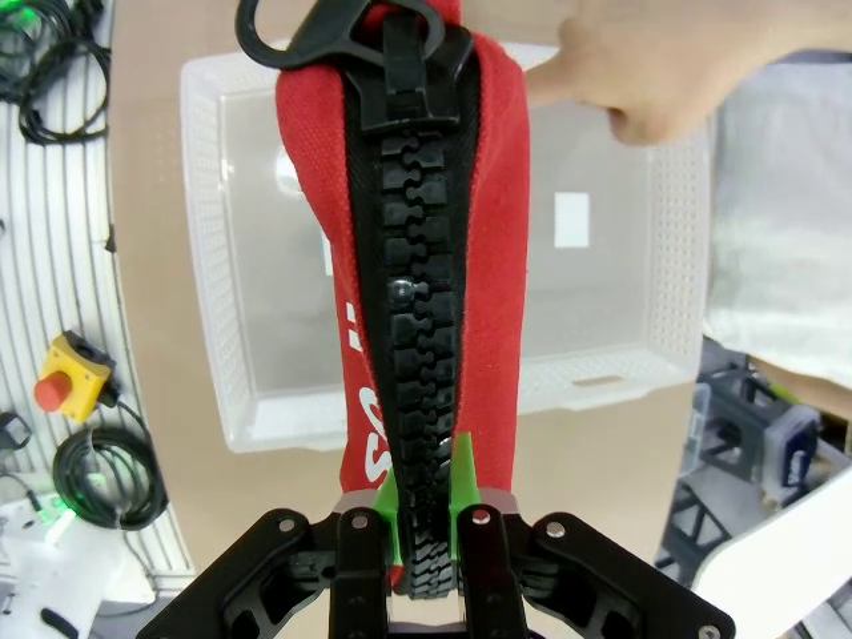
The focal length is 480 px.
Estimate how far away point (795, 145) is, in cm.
37.5
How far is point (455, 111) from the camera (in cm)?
8.6
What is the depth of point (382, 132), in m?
0.09
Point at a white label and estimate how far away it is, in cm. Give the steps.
Location: (573, 207)
Opposite edges: (571, 193), (571, 248)
Apparent size = 248 − 193 = 55 px
Physical size ≈ 5.1 cm
Distance from the camera = focal length × physical size ÷ apparent size = 480 × 5.1 ÷ 55 = 44.5 cm
